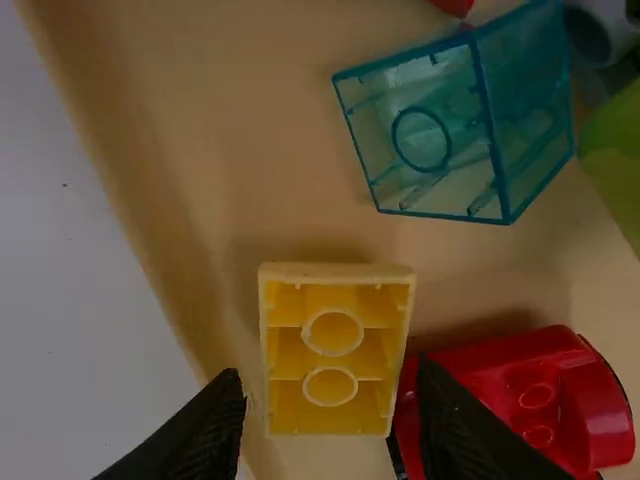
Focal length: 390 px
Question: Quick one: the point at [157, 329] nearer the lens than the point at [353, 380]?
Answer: no

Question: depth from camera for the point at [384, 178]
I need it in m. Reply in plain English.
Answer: The z-distance from the camera to the point at [384, 178] is 0.089 meters.

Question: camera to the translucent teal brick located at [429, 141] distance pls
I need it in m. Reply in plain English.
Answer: The camera's distance to the translucent teal brick located at [429, 141] comes out to 0.074 meters.

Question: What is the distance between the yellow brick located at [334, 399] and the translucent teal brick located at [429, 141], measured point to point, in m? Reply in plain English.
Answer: The Euclidean distance from the yellow brick located at [334, 399] to the translucent teal brick located at [429, 141] measures 0.062 meters.

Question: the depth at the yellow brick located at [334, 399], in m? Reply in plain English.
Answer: The yellow brick located at [334, 399] lies at roughly 0.092 meters from the camera.

